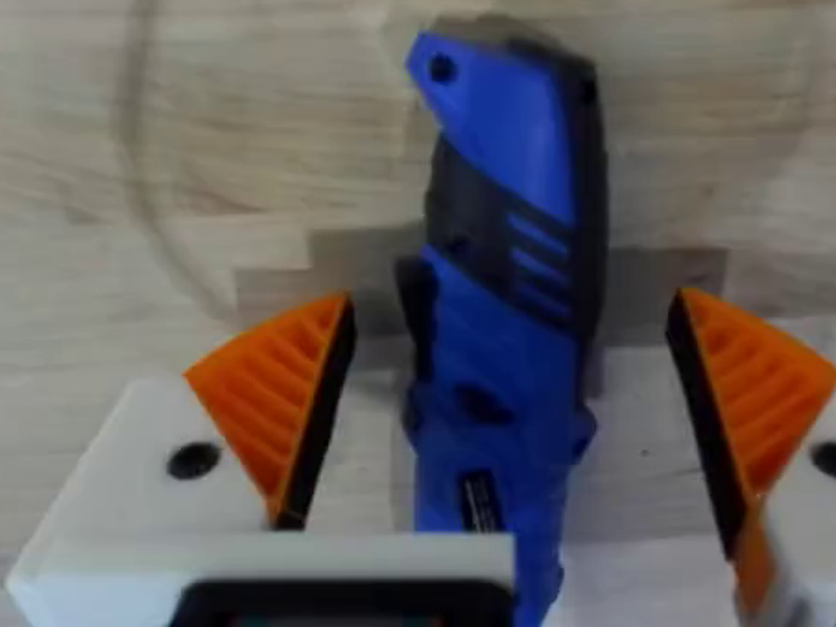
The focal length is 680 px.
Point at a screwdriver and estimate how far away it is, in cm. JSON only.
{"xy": [510, 203], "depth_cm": 15.6}
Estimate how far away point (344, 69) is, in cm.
17.6
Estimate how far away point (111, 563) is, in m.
0.105
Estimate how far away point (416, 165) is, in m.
0.187
